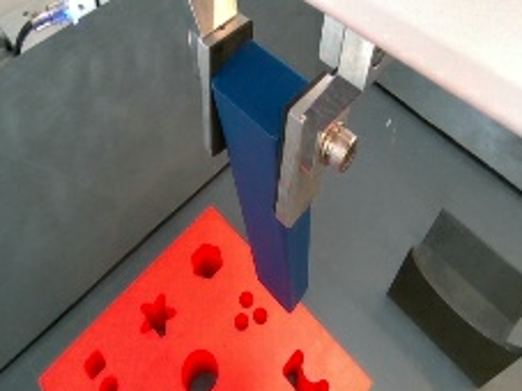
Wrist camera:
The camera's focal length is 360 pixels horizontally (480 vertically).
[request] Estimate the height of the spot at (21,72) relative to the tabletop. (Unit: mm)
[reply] 150 millimeters
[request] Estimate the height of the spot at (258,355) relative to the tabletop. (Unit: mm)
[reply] 48 millimeters
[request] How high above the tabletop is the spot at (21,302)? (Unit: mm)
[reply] 32 millimeters
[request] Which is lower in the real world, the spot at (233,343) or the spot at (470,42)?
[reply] The spot at (233,343)
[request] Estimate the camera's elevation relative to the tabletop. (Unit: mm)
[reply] 388 millimeters
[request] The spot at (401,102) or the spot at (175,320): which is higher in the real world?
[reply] The spot at (175,320)
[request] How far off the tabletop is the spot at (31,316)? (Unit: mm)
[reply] 21 millimeters
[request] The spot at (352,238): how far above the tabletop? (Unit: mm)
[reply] 0 millimeters
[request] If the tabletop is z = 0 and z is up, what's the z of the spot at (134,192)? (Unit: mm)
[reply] 41 millimeters
